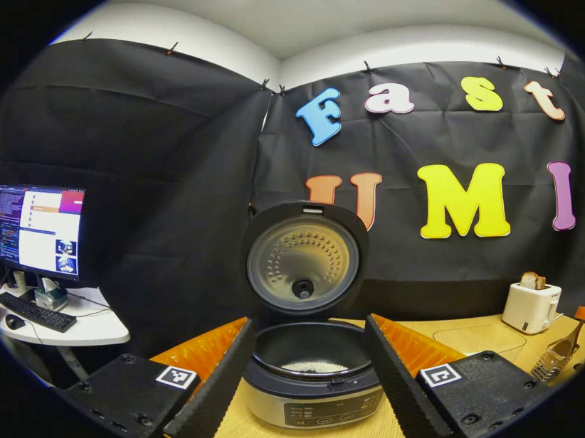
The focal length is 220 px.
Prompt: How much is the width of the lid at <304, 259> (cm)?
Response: Approximately 20.7 cm.

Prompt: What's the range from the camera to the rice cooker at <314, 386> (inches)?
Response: Somewhere near 6.7 in.

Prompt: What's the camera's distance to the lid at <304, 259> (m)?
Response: It's about 0.358 m away.

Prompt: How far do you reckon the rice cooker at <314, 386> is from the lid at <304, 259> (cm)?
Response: Straight line: 22.3 cm.

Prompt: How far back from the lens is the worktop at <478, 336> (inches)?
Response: I'd estimate 17.5 in.

